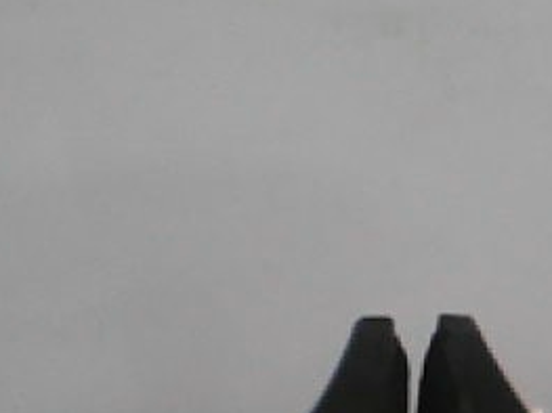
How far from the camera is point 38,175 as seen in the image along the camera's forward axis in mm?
241

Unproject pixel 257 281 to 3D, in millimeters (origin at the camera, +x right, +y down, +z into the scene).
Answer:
(-4, 17, 235)

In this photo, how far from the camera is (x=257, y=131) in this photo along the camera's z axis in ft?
0.776

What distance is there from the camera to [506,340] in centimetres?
22.9

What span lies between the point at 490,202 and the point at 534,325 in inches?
1.14

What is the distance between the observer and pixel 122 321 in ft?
0.779

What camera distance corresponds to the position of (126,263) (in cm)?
23.8

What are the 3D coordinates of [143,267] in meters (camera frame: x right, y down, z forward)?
(-0.029, 0.013, 0.238)

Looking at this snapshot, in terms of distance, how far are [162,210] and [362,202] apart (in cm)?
4.4

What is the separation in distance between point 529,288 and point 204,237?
0.241 feet

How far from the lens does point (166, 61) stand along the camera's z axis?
0.239 metres

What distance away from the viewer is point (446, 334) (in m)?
0.109

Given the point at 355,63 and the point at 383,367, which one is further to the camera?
the point at 355,63

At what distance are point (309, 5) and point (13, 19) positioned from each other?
6.7 cm

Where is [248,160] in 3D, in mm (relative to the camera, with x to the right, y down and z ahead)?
(-6, -10, 236)

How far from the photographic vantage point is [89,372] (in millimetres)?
238

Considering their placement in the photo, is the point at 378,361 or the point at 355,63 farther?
the point at 355,63

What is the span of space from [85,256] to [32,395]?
31 mm

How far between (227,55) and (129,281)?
0.055m

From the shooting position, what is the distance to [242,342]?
9.25 inches
